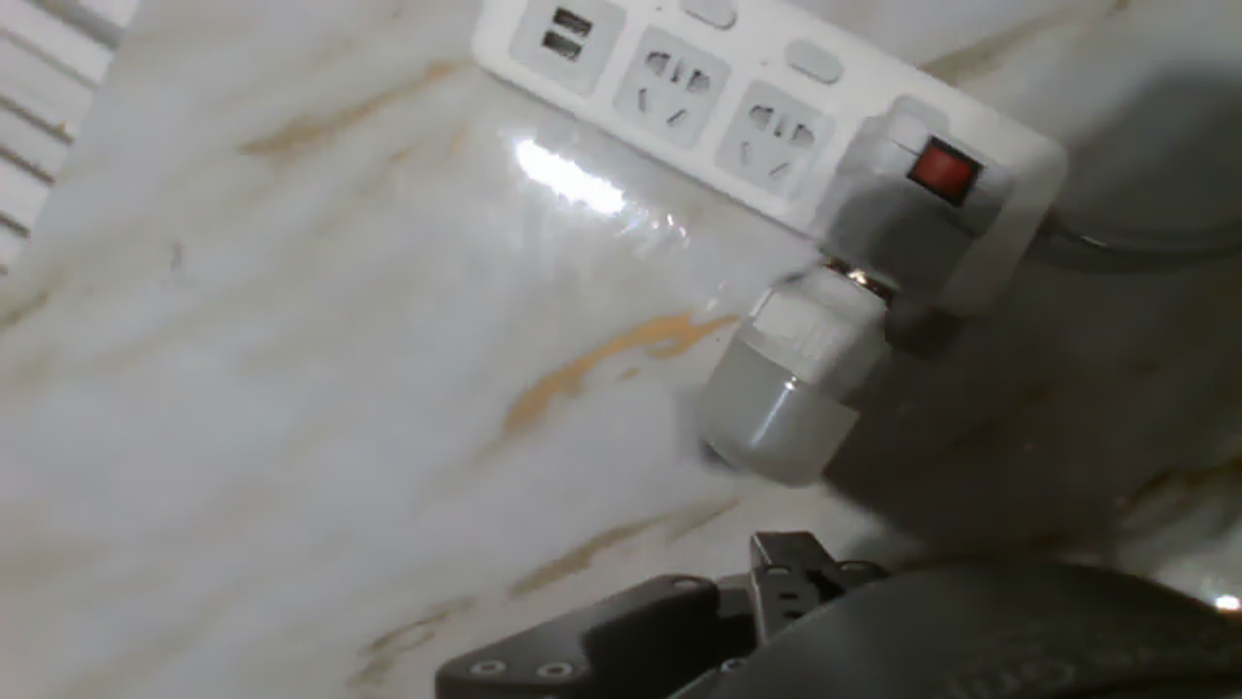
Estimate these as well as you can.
Q1. Width across the bulb at (808,348), please. [centimeters] Format: JSON
A1. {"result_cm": 4.1}

Q2. real length of the bulb at (808,348)? [centimeters] Format: JSON
A2. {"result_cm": 6.9}

